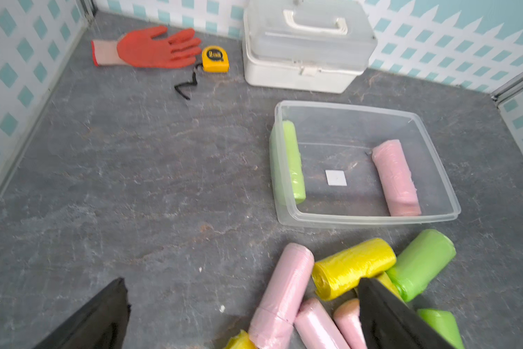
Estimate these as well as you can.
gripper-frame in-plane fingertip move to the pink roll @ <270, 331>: 4 cm to the right, 22 cm down
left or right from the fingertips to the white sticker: right
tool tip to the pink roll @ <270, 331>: 25 cm
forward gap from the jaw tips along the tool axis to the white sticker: 34 cm
